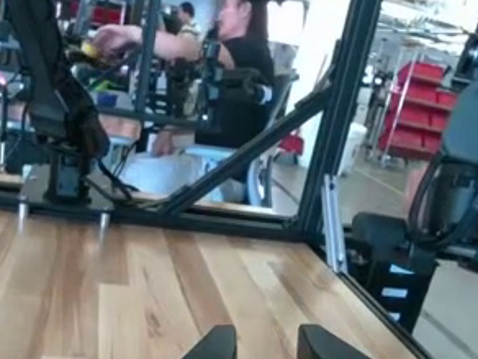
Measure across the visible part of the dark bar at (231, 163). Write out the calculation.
Real span ~ 29.3 cm
Edge pixels: (162, 214), (332, 90)
Span in pixels = sqrt((332 - 162)**2 + (214 - 90)**2) = 210 px
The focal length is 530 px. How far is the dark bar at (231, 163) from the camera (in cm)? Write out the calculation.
Depth = focal length * real span / span in pixels = 530 * 29.3 / 210 = 73.9 cm
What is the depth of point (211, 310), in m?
0.548
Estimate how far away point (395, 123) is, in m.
4.113
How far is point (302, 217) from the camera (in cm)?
81.6
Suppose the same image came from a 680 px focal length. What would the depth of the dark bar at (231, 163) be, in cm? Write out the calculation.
Depth = focal length * real span / span in pixels = 680 * 29.3 / 210 = 94.9 cm
